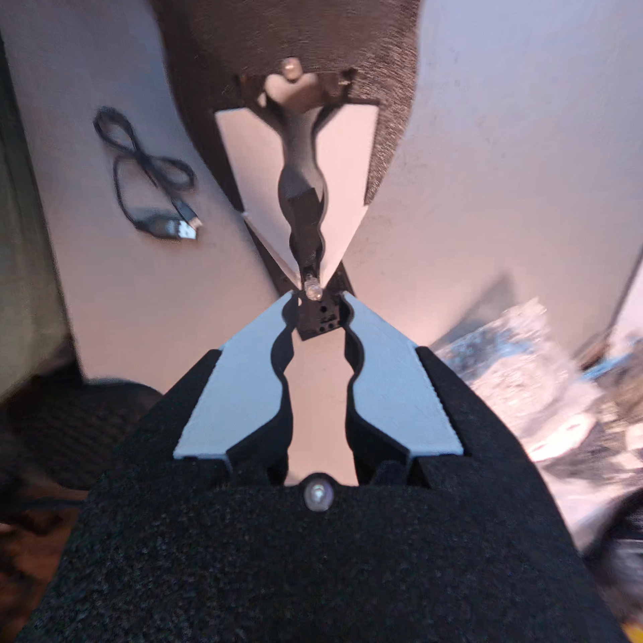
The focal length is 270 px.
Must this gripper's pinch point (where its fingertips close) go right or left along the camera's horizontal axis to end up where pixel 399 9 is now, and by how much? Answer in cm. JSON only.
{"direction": "right", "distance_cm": 2.5}

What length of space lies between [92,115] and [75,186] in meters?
0.05

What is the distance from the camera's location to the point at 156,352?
262 millimetres

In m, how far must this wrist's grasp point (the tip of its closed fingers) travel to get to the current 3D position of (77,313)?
0.25

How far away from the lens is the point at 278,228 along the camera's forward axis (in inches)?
5.65

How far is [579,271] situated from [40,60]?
1.422 feet

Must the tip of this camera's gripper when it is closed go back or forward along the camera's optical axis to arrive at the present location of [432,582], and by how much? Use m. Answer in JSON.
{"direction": "back", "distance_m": 0.111}

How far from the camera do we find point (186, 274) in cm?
23.6

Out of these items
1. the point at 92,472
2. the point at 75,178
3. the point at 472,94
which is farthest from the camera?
the point at 92,472

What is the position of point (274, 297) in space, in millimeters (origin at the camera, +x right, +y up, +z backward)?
(-42, 21, -241)

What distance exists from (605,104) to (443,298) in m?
0.17

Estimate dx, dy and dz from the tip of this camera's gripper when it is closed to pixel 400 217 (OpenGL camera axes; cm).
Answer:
(6.3, 6.8, -6.2)

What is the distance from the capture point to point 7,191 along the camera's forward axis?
0.631 ft

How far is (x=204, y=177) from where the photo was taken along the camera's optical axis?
21.0cm

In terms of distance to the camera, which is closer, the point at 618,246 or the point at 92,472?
the point at 618,246

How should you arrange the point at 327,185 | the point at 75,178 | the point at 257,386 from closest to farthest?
the point at 257,386 < the point at 327,185 < the point at 75,178

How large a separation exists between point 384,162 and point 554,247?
186 millimetres

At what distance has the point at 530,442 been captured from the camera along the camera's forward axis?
0.23 metres

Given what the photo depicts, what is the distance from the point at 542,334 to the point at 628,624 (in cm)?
32.6

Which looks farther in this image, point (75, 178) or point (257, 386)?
point (75, 178)

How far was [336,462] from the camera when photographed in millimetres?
299

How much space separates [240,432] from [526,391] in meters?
0.24

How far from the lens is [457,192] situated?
0.680 feet

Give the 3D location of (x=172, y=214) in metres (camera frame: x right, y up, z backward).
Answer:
(-0.121, 0.087, -0.220)

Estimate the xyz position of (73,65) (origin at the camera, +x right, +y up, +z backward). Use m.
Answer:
(-0.173, 0.179, -0.188)

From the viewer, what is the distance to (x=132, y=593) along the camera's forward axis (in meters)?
0.04

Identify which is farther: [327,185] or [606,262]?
[606,262]
